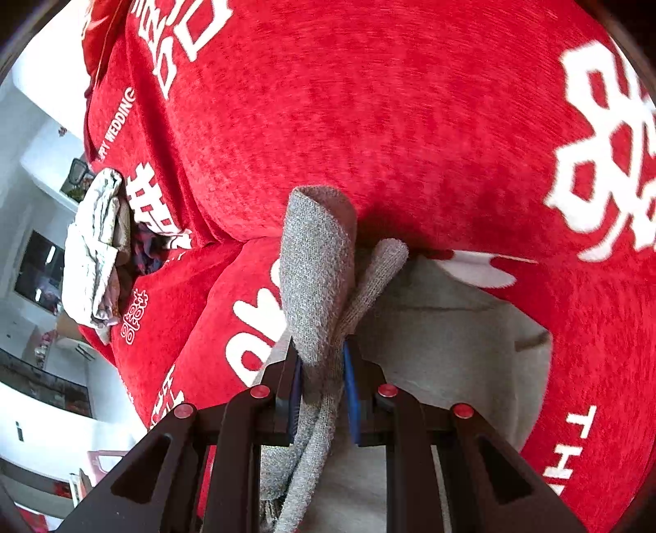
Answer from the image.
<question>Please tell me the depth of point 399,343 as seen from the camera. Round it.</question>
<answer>0.22 m</answer>
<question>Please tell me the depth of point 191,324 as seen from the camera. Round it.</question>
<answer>0.47 m</answer>
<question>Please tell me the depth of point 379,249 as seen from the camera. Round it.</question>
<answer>0.15 m</answer>
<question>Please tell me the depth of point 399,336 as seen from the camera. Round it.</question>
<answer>0.23 m</answer>
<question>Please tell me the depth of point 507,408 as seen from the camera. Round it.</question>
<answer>0.14 m</answer>
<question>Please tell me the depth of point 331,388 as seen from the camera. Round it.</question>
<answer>0.12 m</answer>
